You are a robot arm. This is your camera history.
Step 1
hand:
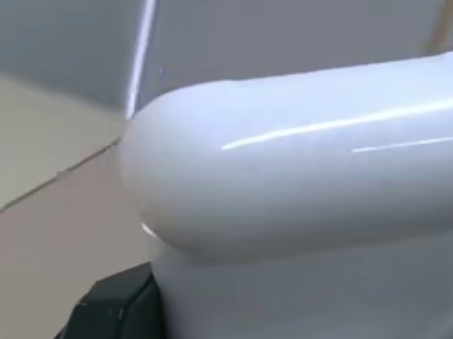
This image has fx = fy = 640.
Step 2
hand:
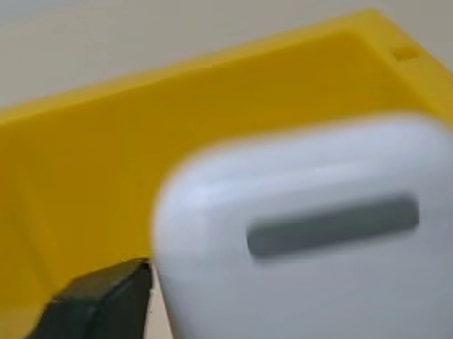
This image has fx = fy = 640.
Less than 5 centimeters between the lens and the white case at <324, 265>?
no
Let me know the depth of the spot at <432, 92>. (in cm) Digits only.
14.6
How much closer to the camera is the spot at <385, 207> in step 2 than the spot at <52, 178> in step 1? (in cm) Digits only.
45.2
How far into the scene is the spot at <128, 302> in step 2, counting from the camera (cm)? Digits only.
8.6
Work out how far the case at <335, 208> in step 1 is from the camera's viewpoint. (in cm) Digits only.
7.6
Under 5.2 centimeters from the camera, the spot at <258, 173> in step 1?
no
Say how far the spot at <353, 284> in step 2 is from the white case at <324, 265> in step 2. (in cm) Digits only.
0.5
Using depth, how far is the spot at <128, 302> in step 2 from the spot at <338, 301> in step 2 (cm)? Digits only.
2.9
